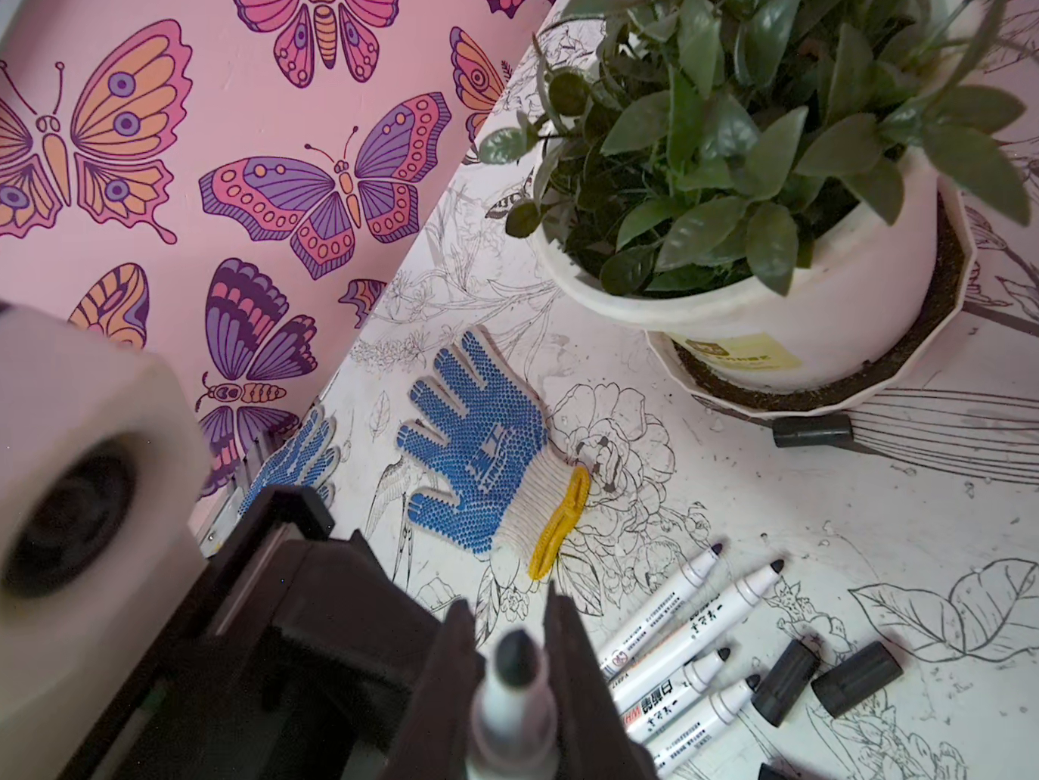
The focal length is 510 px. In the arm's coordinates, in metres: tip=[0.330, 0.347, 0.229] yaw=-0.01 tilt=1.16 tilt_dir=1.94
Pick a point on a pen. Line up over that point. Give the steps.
Pen: pixel (514, 713)
Where the gripper would land: (798, 653)
Error right in the picture ≈ 0.018 m (measured parallel to the ground, though from here the point appears left of the landing spot)
Error up in the picture ≈ -0.011 m
Picture right, in the arm's axes = (cos(yaw), sin(yaw)) = (cos(-0.01), sin(-0.01)) = (1.000, -0.010)
Picture up, in the arm's axes = (-sin(yaw), cos(yaw)) = (0.010, 1.000)
Move = error right × picture right + error up × picture up = 0.018 × (1.000, -0.010) + (-0.011) × (0.010, 1.000) = (0.018, -0.011) m
New position = tip + move = (0.330, 0.347) + (0.018, -0.011) = (0.348, 0.336) m
Length of the move = √(0.018² + (-0.011)²) = 0.021 m
Lined up to begin with (within 0.02 m)? 0.021 ≥ 0.02, so no
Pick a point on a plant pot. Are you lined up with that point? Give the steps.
Plant pot: pixel (839, 304)
Where the gripper would land: (798, 653)
Error right in the picture ≈ 0.065 m
Error up in the picture ≈ 0.107 m
Picture right, in the arm's axes = (cos(yaw), sin(yaw)) = (cos(-0.01), sin(-0.01)) = (1.000, -0.010)
Picture up, in the arm's axes = (-sin(yaw), cos(yaw)) = (0.010, 1.000)
Move = error right × picture right + error up × picture up = 0.065 × (1.000, -0.010) + 0.107 × (0.010, 1.000) = (0.066, 0.106) m
New position = tip + move = (0.330, 0.347) + (0.066, 0.106) = (0.396, 0.453) m
Length of the move = √(0.066² + 0.106²) = 0.125 m
Lined up (within 0.02 m)? 0.125 ≥ 0.02, so no
